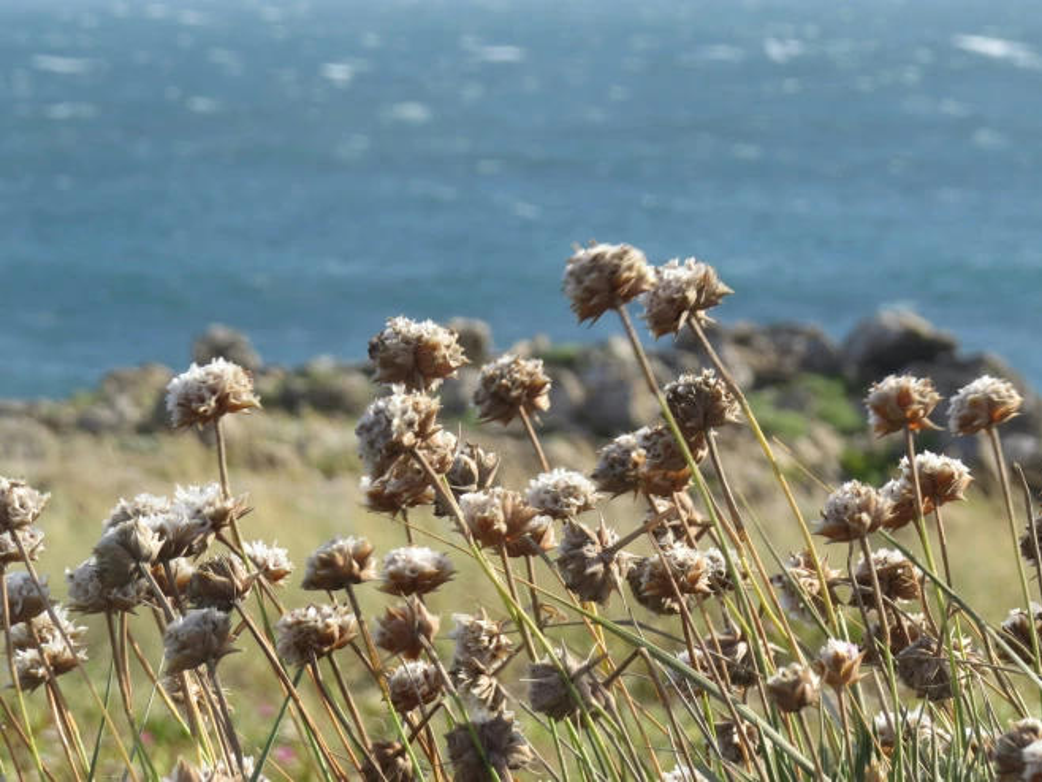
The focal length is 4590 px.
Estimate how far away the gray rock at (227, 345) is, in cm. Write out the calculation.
Endpoints: (191, 347), (261, 359)
Actual size ≈ 33.4 cm
Apparent size = √((261 − 191)² + (359 − 347)²) = 71 px
Distance from the camera = focal length × actual size ÷ apparent size = 4590 × 33.4 ÷ 71 = 2159.2 cm
